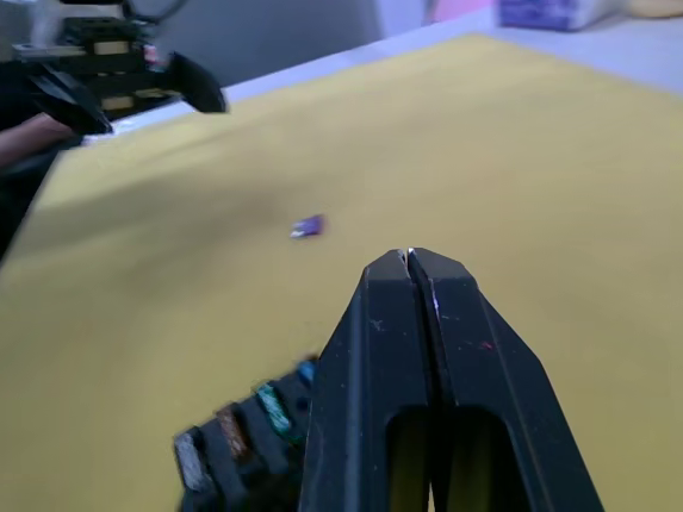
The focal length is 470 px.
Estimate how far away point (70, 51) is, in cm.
27.5
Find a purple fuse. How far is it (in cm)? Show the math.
Position in the image: (310, 226)
Endpoints: (294, 229), (323, 224)
Size in the image = √((323 − 294)² + (229 − 224)²) = 29 px
True size ≈ 1.9 cm
Depth = focal length × true size / size in the image = 470 × 1.9 / 29 = 30.8 cm
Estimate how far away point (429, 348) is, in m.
0.067
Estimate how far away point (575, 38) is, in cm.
54.2
